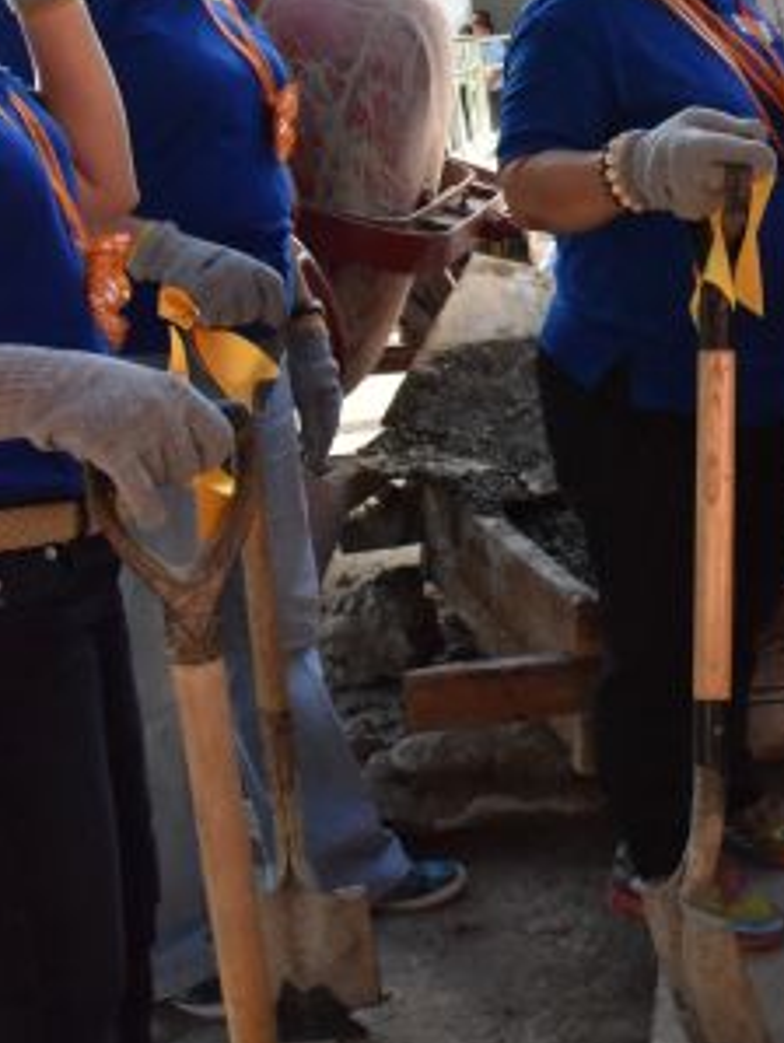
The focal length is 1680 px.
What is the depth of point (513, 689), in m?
3.014
